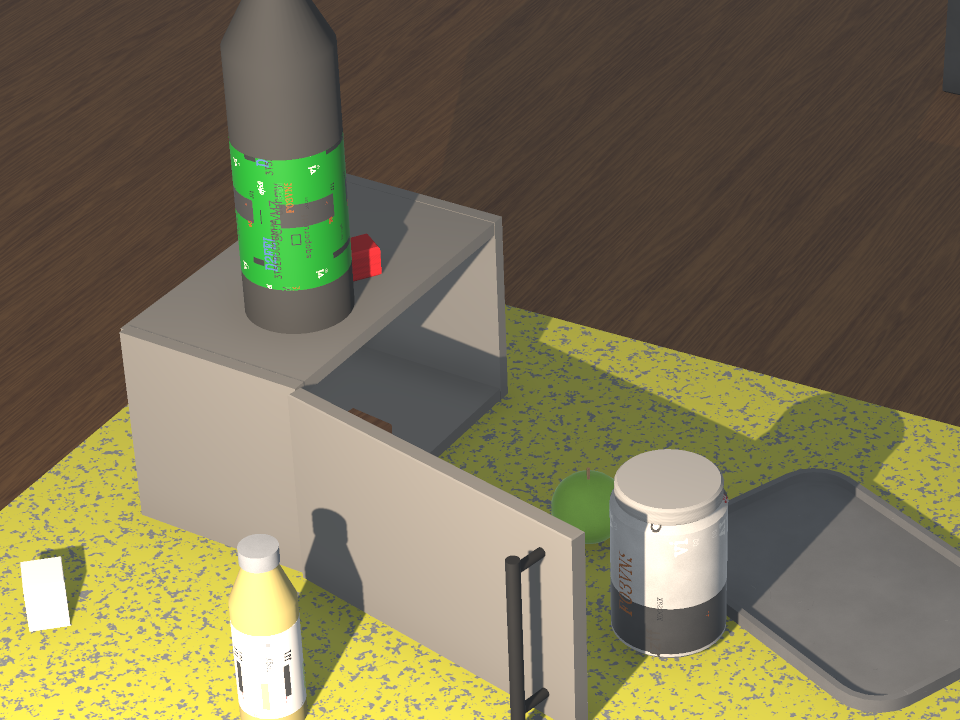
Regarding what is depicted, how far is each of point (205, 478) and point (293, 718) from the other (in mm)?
258

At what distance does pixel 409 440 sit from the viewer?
2353mm

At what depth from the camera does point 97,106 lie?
15.325ft

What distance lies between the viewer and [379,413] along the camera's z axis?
2.389 metres

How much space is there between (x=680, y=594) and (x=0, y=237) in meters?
2.433

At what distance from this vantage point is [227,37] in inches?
82.19

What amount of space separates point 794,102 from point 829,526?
2.431 m

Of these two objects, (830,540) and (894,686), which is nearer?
(894,686)

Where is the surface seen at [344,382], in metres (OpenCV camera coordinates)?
(-0.118, 0.020, 2.432)

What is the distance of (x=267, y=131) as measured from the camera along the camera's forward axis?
2094mm

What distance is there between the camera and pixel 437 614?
210.1cm

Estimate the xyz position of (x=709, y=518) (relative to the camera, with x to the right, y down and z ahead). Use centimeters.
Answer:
(16.9, 11.7, 205.5)

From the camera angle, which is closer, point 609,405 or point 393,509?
point 393,509

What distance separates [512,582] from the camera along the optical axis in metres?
1.958

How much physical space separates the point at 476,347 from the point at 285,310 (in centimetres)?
27.5

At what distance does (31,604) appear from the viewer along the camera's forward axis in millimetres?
2154

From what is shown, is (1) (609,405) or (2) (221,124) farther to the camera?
(2) (221,124)
